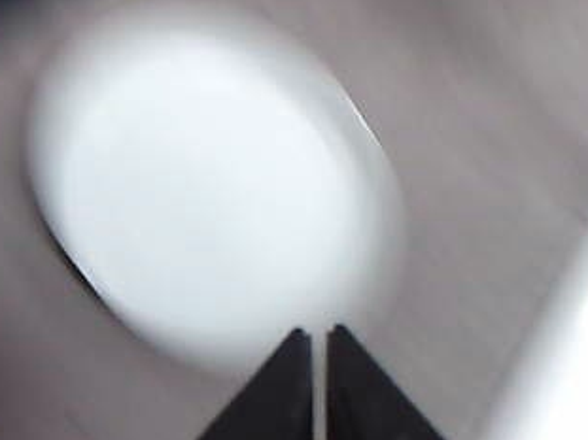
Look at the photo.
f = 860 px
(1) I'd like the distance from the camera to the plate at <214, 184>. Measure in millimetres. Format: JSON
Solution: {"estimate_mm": 477}
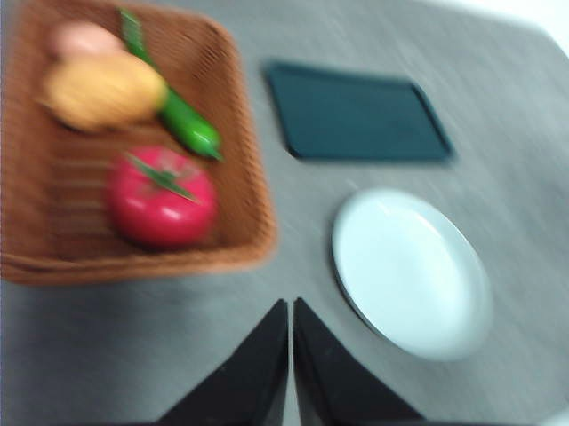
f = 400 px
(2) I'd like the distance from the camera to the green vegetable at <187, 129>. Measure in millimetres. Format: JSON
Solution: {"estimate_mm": 374}
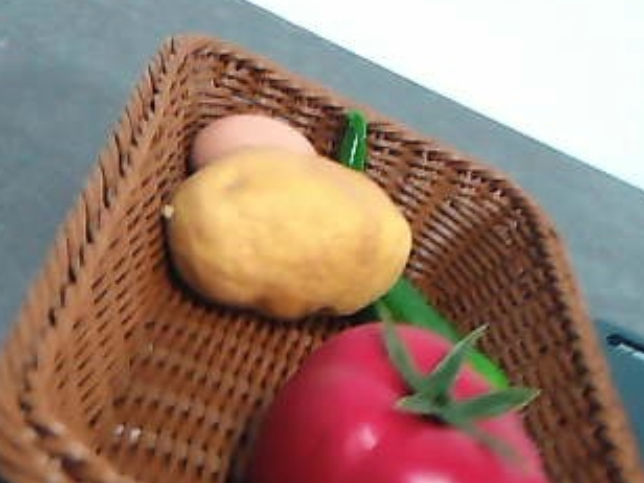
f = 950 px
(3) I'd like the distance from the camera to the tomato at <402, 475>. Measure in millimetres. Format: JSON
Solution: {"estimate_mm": 231}
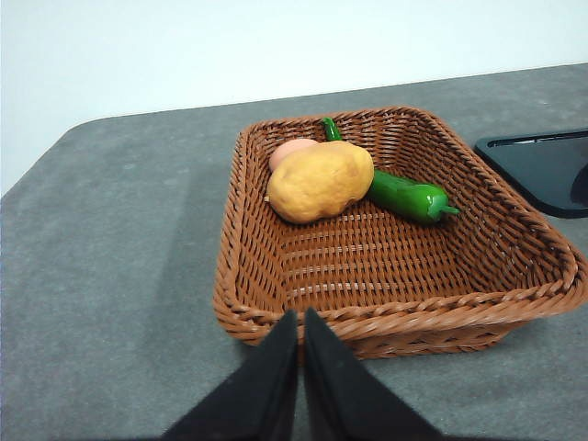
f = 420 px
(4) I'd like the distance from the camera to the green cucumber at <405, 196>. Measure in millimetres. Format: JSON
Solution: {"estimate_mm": 334}
